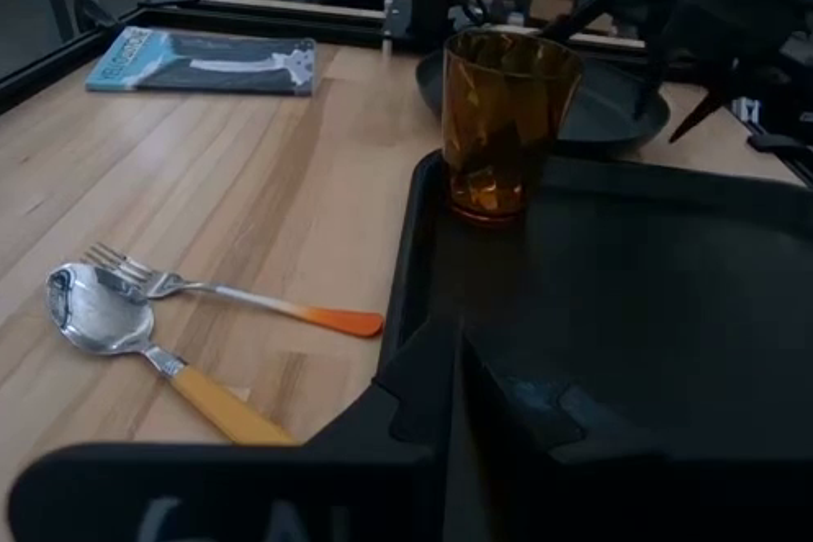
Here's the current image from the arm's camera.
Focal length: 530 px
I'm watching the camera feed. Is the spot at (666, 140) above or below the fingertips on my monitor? Above
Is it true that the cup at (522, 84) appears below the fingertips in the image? No
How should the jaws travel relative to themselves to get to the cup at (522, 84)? Right: 5.3 cm; up: 4.4 cm; forward: 23.7 cm
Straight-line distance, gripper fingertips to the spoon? Roughly 22.4 cm
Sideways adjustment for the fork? Left: 15.6 cm
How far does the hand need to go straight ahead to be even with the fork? Roughly 17.8 cm
